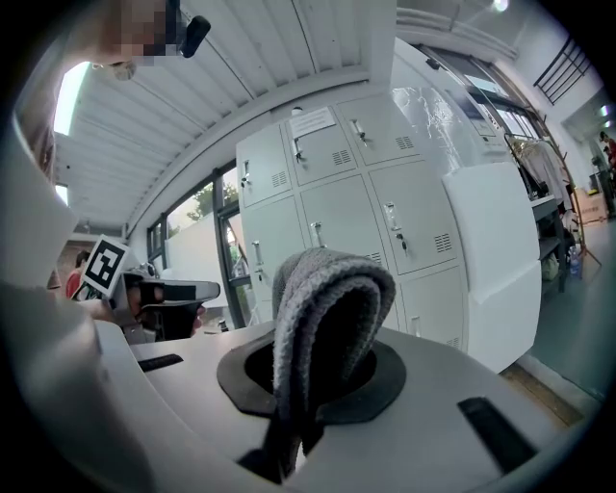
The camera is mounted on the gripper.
| pixel of the folded grey cloth | <327, 288> |
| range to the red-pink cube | not in the image |
